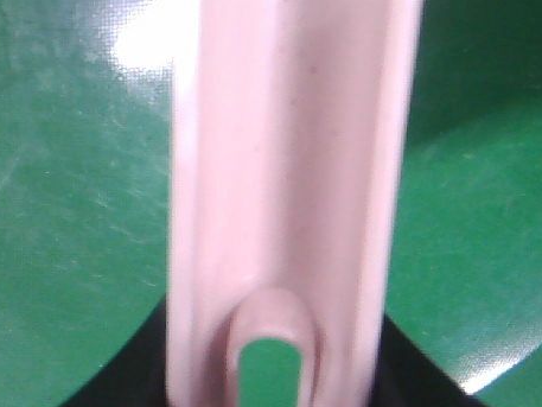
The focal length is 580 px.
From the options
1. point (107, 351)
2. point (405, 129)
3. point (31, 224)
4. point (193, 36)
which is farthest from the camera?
point (107, 351)

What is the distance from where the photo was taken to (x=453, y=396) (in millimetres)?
79

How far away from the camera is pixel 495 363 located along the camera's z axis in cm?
21.5

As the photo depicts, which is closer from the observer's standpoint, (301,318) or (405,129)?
(301,318)

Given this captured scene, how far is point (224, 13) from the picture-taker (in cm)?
10.0

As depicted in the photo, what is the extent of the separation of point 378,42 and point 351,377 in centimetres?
5.9

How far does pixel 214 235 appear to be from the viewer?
0.334 ft

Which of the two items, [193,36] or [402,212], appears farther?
[402,212]

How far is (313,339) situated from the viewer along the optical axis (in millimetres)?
95

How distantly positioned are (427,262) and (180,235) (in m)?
0.119

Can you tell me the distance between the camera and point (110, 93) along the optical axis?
0.171 metres

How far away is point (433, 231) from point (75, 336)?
145mm

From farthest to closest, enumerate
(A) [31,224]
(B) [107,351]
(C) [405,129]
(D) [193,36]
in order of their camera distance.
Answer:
1. (B) [107,351]
2. (A) [31,224]
3. (C) [405,129]
4. (D) [193,36]

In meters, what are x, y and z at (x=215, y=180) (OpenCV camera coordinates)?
(-0.010, -0.004, 0.100)

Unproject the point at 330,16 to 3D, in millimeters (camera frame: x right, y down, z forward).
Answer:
(11, -35, 108)

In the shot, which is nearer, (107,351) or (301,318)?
(301,318)

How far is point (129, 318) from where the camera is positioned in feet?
0.742

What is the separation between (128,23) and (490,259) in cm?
13.1

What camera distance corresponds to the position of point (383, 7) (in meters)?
0.106

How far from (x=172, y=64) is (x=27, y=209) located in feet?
0.257

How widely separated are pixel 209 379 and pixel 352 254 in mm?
32

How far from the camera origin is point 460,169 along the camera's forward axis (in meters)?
0.172

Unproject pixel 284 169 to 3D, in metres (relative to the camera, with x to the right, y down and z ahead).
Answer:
(0.002, -0.006, 0.104)
